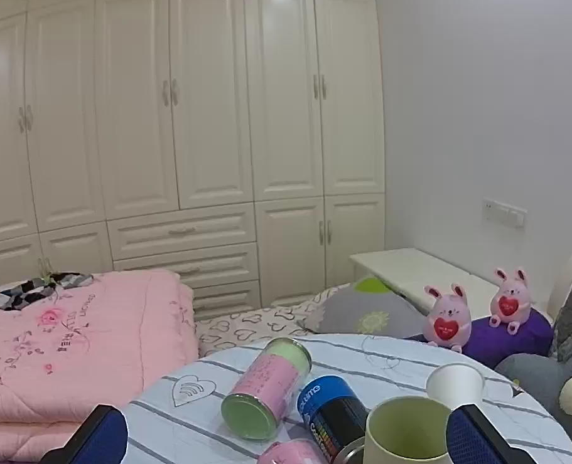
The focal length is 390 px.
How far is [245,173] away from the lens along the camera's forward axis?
2035mm

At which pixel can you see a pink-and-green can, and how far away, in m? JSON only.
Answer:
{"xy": [266, 389], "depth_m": 0.386}

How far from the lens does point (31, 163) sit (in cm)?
169.3

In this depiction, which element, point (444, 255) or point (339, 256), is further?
point (339, 256)

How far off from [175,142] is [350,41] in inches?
44.96

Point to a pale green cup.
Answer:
[404,459]

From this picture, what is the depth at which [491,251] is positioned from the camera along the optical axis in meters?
1.45

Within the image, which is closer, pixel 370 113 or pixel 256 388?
pixel 256 388

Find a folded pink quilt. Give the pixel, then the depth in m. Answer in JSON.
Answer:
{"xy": [54, 367], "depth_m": 0.797}

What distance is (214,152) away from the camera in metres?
1.97

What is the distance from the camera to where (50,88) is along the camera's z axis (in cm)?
165.1

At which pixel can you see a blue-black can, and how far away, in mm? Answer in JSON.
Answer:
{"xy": [334, 417], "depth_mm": 341}

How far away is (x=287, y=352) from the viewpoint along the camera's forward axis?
460 millimetres

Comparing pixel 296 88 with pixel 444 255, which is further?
pixel 296 88

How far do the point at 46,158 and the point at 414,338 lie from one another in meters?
1.88

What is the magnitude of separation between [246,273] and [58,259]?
1.05 meters

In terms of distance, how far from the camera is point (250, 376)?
404 millimetres

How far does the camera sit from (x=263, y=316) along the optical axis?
5.452 feet

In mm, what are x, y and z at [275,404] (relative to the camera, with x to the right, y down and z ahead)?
(-11, 180, 378)

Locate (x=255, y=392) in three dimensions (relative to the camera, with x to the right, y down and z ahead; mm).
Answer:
(-32, 165, 377)

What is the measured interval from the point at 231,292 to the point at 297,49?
4.615ft
